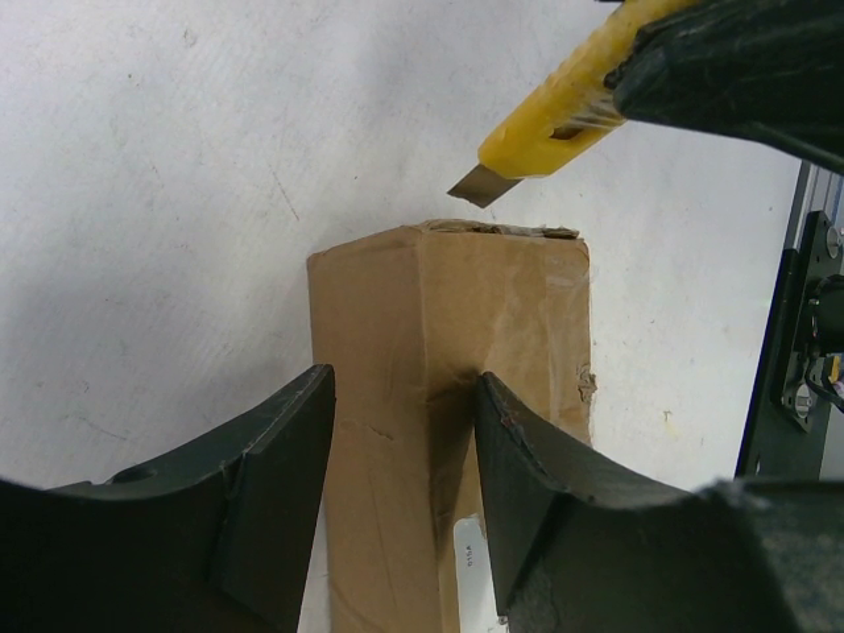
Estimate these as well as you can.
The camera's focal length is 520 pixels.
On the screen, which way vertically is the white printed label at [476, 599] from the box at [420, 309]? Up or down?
Down

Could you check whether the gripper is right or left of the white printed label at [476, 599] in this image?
Left

